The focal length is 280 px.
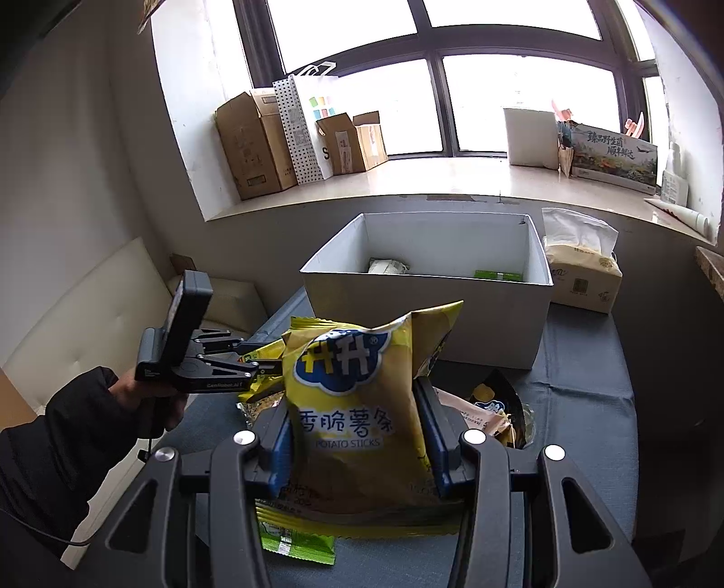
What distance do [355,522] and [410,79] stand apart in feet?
3.84

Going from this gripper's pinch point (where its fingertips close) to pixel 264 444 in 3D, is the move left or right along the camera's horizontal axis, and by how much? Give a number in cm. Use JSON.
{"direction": "left", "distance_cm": 2.9}

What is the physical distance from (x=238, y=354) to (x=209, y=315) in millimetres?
823

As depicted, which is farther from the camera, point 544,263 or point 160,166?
point 160,166

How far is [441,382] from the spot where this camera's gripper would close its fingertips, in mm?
207

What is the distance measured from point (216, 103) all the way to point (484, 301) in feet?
3.71

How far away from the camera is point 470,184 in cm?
50.0

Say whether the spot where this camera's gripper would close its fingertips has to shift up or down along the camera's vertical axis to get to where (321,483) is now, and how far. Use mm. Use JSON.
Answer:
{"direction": "down", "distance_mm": 29}

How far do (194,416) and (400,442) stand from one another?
14.48 inches

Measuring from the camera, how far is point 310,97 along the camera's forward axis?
28.21 inches

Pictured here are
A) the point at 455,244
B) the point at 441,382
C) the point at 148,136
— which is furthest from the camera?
the point at 148,136

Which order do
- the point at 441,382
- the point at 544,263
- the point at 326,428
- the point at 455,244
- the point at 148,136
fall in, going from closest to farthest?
the point at 326,428 → the point at 544,263 → the point at 441,382 → the point at 455,244 → the point at 148,136

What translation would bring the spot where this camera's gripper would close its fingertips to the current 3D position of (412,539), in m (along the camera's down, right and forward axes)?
(0.156, 0.047, 0.047)

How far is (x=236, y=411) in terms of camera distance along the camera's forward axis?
0.33 metres

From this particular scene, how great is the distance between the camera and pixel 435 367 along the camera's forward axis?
0.33 metres

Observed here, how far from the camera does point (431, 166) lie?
72.5 cm

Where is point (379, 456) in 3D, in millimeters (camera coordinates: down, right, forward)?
(50, 8, 89)

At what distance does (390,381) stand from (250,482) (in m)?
0.06

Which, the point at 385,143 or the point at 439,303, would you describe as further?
the point at 385,143

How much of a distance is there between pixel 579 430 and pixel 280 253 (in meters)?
0.78

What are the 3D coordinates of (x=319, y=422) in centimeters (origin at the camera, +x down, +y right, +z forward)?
(3.9, -1.3, 9.3)

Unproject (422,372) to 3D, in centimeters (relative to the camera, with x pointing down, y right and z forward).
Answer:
(2.4, 2.6, 10.8)

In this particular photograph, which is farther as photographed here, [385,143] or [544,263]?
[385,143]

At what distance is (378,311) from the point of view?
1.053 ft

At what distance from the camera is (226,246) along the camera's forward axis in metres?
0.88

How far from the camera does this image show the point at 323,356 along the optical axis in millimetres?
100

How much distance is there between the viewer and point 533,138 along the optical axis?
0.55 meters
